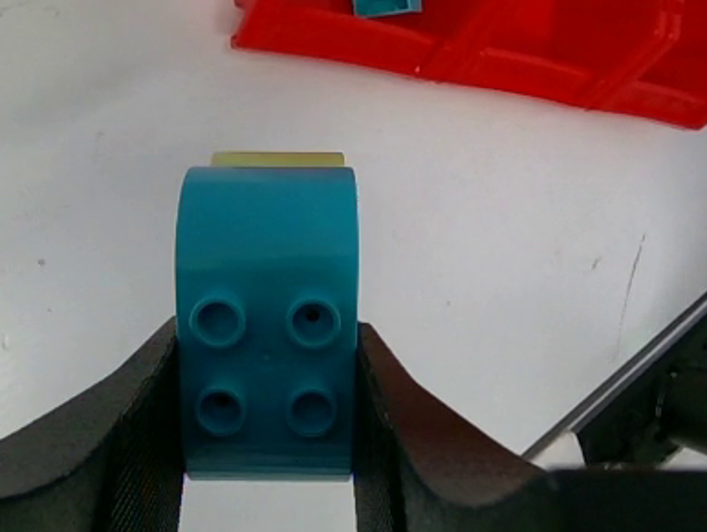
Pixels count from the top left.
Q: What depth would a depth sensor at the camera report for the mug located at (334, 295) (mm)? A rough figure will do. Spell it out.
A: no mug in view
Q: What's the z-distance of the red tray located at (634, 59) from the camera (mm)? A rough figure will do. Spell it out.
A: four hundred twenty-two millimetres
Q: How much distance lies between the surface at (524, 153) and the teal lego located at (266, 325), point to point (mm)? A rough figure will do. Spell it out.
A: three hundred eighty-two millimetres
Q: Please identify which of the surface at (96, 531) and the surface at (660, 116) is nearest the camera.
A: the surface at (96, 531)
